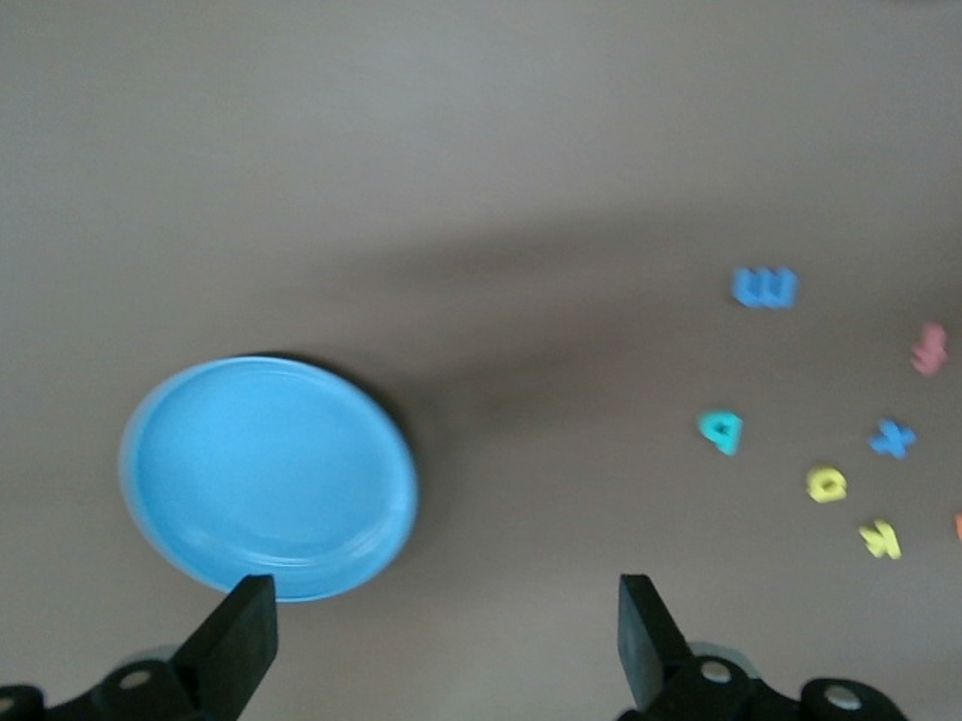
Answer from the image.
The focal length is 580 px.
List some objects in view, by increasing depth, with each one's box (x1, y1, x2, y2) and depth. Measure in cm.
1. blue letter: [732, 267, 797, 309], 39.2 cm
2. blue plate: [120, 356, 418, 601], 42.1 cm
3. blue letter: [699, 410, 743, 455], 43.1 cm
4. yellow letter: [807, 467, 846, 503], 45.1 cm
5. yellow letter: [860, 520, 902, 559], 46.6 cm

